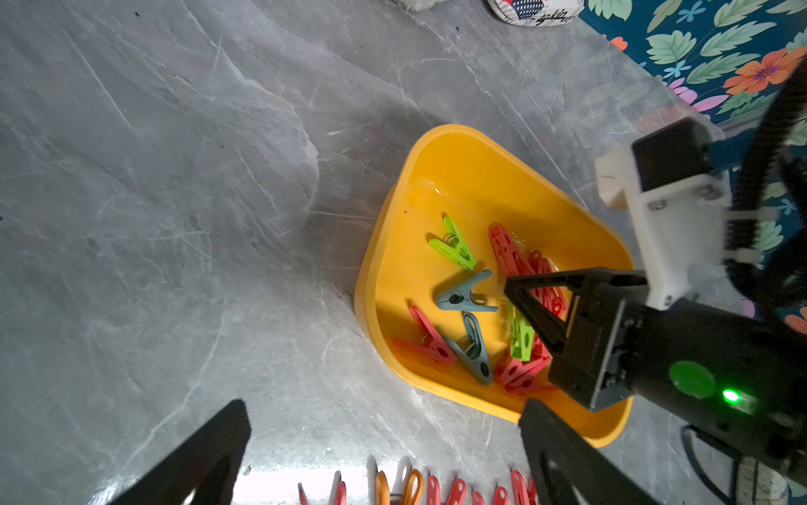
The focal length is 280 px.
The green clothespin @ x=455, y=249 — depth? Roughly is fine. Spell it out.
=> ten inches
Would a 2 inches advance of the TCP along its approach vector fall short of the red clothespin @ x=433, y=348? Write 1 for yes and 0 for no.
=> 1
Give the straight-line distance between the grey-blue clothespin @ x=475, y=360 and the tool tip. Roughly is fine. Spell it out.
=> six inches
